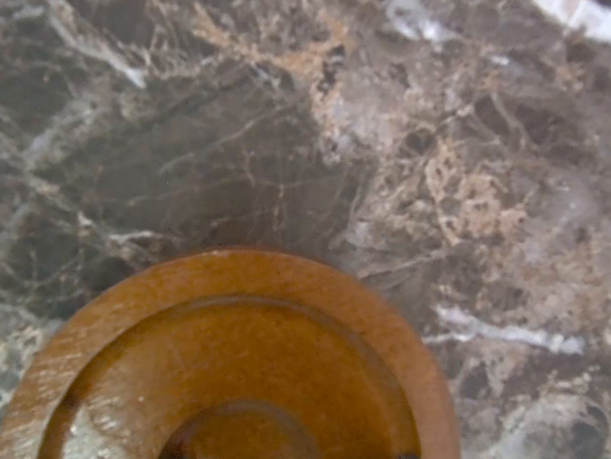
Check: the spot at pixel column 64, row 447 nearer than 3 cm to camera?
Answer: no
So how far away from us is the wooden coaster at column 218, row 338 in this picture (centimeters)? Answer in a sentence.
Answer: The range from the camera to the wooden coaster at column 218, row 338 is 8.7 cm.
Looking at this photo, what's the depth of the spot at pixel column 297, row 339 (centimeters)? Answer in a sentence.
Answer: From the viewpoint of this photo, the spot at pixel column 297, row 339 is 8.9 cm away.
Depth-wise, the spot at pixel column 601, row 367 or the spot at pixel column 188, row 228: which comes first? Answer in a sentence.
Answer: Of the two, the spot at pixel column 601, row 367 and the spot at pixel column 188, row 228, the one nearest the camera is the spot at pixel column 188, row 228.
Give the depth of the spot at pixel column 210, row 228 relative to the camera. Report lengths in centimeters. Answer in a sentence.
Answer: The camera sees the spot at pixel column 210, row 228 at a depth of 9.6 cm.
I need the actual distance from the spot at pixel column 64, row 447 to the wooden coaster at column 218, row 338, not the on-screen one. Report lengths in centimeters. Answer in a sentence.
Answer: The spot at pixel column 64, row 447 and the wooden coaster at column 218, row 338 are 4.1 cm apart.
Calculate the distance from the spot at pixel column 297, row 339 to the spot at pixel column 90, row 103. Report lengths in centimeters. Answer in a sentence.
Answer: The real-world distance between the spot at pixel column 297, row 339 and the spot at pixel column 90, row 103 is approximately 6.9 cm.
is the spot at pixel column 24, row 310 closer than 7 cm to the camera
Answer: no
